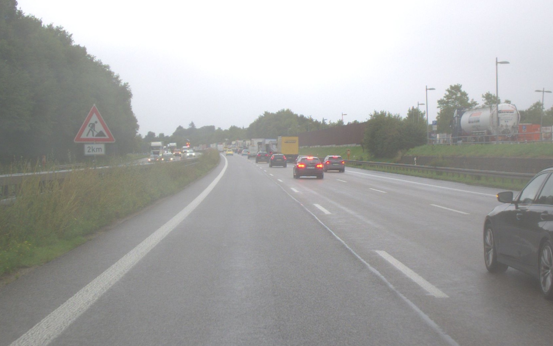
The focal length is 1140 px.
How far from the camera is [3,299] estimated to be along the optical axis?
1196cm

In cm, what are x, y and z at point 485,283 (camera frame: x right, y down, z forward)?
(250, 132, 1370)

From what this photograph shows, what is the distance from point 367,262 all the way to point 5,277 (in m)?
5.35

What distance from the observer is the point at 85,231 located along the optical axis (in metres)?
20.7

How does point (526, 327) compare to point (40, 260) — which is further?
point (40, 260)

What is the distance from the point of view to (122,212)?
84.8 ft

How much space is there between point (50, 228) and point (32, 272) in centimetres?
412

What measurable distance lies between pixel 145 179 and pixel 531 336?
84.4 feet

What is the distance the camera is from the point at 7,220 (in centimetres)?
1600

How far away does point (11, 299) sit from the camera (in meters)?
11.8

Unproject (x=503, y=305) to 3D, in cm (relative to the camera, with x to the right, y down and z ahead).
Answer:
(232, 134, 1166)

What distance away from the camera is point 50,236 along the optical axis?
719 inches

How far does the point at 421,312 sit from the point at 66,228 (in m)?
10.2

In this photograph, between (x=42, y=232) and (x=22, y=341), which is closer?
(x=22, y=341)

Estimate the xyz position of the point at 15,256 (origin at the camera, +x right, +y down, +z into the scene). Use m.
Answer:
(-3.46, 1.10, 15.06)

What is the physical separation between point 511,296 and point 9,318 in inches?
214

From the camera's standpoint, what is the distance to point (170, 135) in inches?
1267

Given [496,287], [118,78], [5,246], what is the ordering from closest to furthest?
[496,287], [5,246], [118,78]

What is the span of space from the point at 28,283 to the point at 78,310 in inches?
93.8

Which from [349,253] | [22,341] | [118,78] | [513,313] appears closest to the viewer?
[22,341]

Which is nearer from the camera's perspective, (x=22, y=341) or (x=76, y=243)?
(x=22, y=341)

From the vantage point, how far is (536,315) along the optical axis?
10962 millimetres

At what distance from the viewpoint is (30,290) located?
12.9 meters
